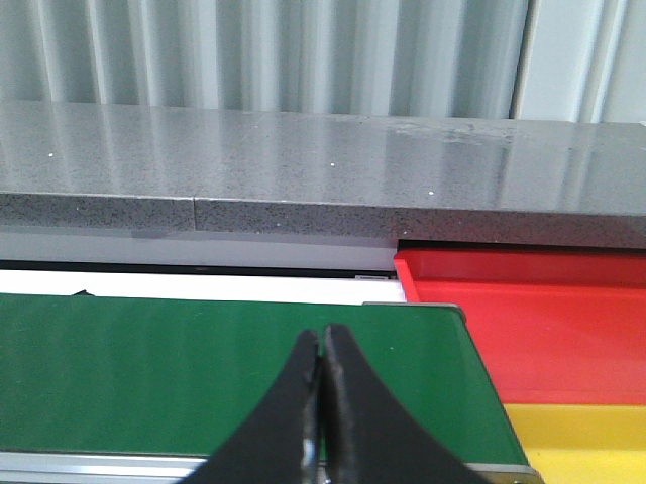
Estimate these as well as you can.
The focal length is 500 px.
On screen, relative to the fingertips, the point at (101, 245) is higher.
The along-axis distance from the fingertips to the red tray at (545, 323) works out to 330 millimetres.
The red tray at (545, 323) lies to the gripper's right.
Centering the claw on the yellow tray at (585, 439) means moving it 177 millimetres right and 182 millimetres down.
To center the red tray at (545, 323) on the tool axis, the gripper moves 215 millimetres right and 186 millimetres down.
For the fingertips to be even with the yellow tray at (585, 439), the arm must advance 173 millimetres.
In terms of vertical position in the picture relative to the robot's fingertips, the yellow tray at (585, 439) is further down.
